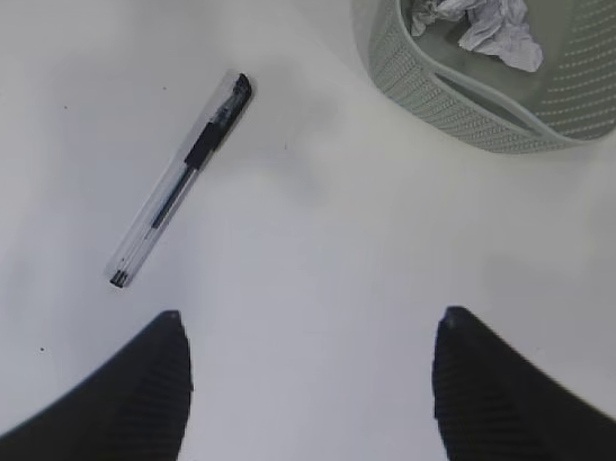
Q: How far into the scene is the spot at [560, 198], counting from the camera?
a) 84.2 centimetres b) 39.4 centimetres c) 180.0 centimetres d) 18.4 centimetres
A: b)
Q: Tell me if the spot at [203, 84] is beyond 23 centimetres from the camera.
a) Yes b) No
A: a)
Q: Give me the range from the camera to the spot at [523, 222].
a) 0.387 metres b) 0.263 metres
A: a)
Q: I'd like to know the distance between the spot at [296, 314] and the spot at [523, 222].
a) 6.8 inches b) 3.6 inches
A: a)
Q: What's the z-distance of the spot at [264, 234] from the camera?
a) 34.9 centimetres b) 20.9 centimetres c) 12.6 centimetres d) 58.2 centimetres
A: a)
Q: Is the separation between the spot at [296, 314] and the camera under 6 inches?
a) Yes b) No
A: b)
